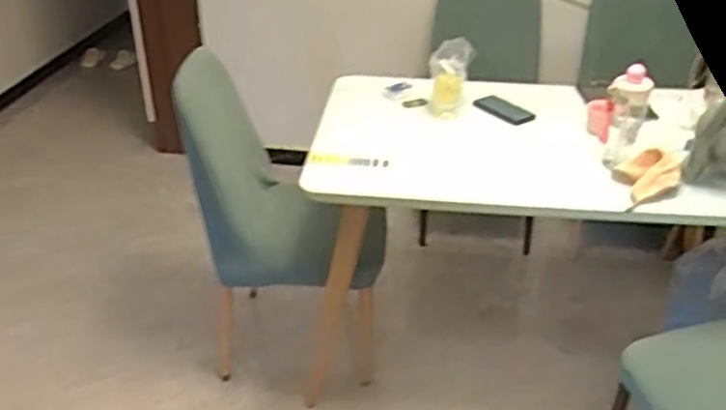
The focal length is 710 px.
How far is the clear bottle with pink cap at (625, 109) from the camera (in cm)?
157.1
